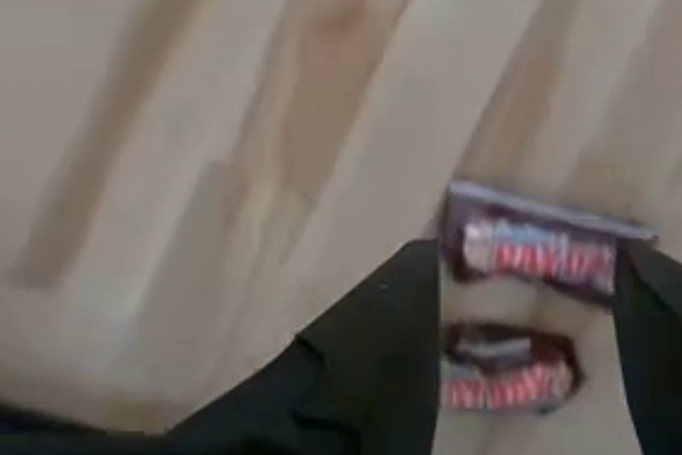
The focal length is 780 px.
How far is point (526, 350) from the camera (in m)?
0.318
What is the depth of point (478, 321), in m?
0.328
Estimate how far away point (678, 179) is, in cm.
33.9
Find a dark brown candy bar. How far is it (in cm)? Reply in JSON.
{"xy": [509, 364], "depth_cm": 31.3}
